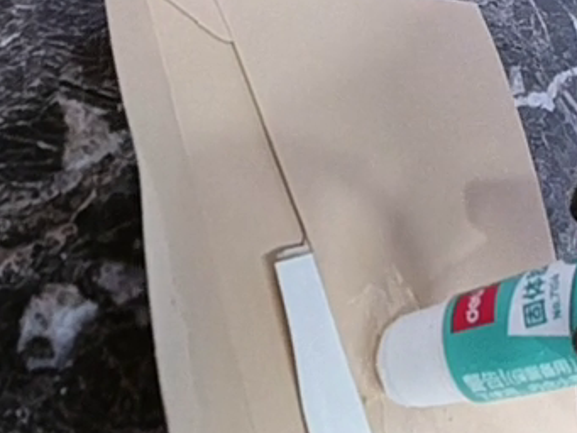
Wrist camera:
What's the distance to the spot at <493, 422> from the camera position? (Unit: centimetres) About 14.3 centimetres from the camera.
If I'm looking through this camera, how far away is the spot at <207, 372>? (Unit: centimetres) The spot at <207, 372> sits about 10.6 centimetres away.
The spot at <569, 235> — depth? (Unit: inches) Estimated at 7.1 inches.
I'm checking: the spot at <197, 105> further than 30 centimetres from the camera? No
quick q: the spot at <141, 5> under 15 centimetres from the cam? Yes
